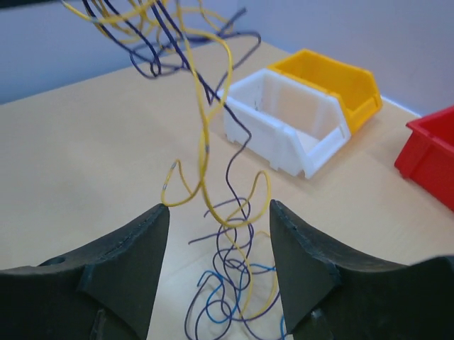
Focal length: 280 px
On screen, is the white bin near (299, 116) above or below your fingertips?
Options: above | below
above
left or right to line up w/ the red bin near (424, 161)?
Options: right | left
right
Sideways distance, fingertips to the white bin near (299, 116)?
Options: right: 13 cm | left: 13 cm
right: 13 cm
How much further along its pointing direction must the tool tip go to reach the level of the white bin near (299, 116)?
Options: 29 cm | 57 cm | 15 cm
29 cm
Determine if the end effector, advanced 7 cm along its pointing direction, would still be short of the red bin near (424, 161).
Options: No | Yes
Yes
